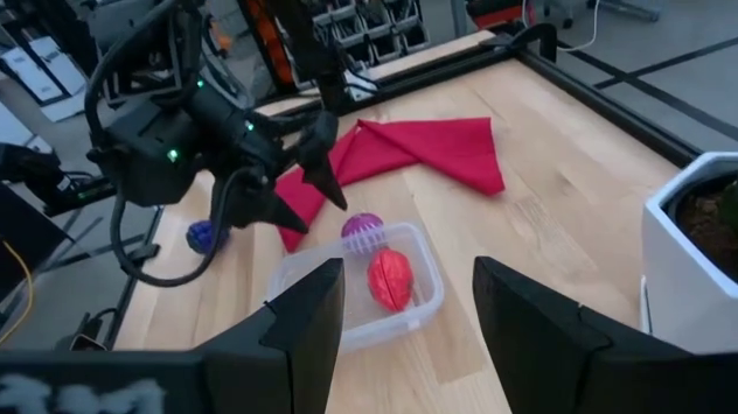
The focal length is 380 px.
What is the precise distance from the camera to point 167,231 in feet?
2.047

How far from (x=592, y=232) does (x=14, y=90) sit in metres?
5.150

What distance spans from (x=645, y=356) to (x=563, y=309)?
1.7 centimetres

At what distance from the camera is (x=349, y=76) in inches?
30.66

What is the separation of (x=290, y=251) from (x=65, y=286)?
226.0 cm

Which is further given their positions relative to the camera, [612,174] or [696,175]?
[612,174]

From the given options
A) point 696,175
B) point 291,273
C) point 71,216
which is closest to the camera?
point 696,175

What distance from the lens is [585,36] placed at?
107.01 inches

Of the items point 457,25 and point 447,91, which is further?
point 457,25

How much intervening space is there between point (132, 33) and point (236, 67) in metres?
2.775

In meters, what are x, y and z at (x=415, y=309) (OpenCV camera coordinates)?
(0.042, 0.093, 0.337)

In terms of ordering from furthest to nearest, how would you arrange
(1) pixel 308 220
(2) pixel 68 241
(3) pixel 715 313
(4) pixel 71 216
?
(4) pixel 71 216 > (2) pixel 68 241 > (1) pixel 308 220 > (3) pixel 715 313

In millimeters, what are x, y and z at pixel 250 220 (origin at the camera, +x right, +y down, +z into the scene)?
(-123, 15, 390)

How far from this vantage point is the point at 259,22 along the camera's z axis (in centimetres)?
255.3

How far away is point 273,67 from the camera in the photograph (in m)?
2.750

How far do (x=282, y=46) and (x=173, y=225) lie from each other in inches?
91.70

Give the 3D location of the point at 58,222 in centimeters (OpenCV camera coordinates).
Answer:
(-217.3, 10.7, 260.7)

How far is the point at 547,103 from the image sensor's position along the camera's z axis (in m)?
0.607

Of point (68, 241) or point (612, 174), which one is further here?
point (68, 241)

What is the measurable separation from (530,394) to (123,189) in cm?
33.4

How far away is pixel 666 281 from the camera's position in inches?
9.80

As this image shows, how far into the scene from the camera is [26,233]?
222.3 centimetres

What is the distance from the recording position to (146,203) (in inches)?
12.45
